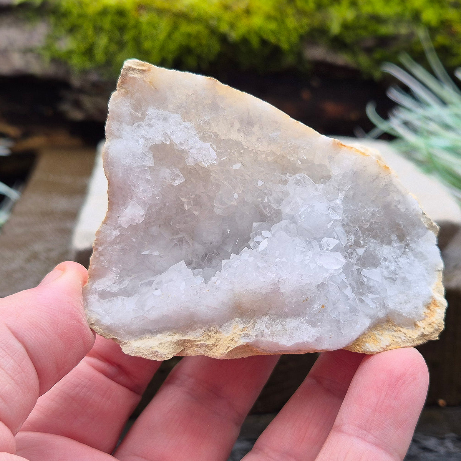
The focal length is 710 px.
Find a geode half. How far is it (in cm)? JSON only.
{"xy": [251, 232], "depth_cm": 15.6}
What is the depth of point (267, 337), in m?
0.150
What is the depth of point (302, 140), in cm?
15.2
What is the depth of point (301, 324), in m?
0.151
